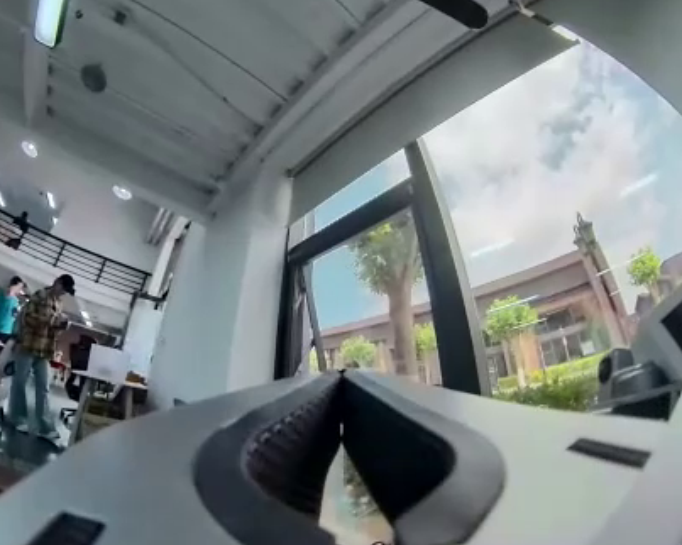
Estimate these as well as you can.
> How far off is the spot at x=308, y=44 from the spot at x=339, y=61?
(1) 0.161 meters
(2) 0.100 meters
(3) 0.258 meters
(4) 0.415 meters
(3) 0.258 meters
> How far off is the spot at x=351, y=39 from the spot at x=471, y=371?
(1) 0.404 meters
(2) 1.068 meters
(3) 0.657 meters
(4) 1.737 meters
(4) 1.737 meters
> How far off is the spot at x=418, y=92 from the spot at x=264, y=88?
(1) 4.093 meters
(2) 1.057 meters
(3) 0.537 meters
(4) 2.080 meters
(2) 1.057 meters
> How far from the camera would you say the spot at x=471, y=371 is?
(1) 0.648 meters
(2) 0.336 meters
(1) 0.648 meters
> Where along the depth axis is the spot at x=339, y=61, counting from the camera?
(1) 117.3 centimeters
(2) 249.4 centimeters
(1) 117.3 centimeters
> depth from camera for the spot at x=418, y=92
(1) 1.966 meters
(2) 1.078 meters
(2) 1.078 meters
